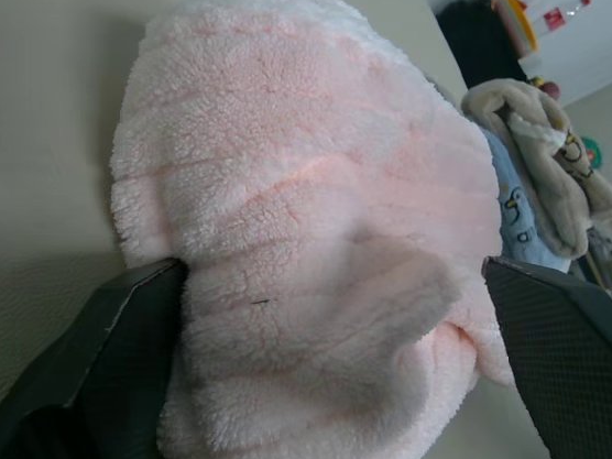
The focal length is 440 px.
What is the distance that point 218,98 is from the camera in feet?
0.300

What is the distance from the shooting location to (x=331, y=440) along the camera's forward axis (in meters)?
0.076

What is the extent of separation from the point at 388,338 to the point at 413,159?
6.7 centimetres

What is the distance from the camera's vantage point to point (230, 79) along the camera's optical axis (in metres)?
0.093

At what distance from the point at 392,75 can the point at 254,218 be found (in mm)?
65

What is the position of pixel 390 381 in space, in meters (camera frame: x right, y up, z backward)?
(0.016, -0.029, -0.082)

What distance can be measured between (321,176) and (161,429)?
0.060 meters

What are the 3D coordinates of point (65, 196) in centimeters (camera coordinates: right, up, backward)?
(-5.0, 0.7, -8.8)

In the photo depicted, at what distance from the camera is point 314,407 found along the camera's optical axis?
0.254 feet

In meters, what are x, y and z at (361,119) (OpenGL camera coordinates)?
(0.014, 0.028, -0.110)

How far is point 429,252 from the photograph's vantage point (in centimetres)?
10.5

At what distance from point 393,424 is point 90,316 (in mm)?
57

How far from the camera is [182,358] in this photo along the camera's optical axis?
85mm

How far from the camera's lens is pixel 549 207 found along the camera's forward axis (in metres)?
0.372

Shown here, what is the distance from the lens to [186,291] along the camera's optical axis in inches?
3.50

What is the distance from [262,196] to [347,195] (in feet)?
0.071

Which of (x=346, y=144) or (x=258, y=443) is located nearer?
(x=258, y=443)

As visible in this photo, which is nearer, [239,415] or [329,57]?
[239,415]

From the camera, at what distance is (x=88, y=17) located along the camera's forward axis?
0.361ft

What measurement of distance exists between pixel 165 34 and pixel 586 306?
9.8cm
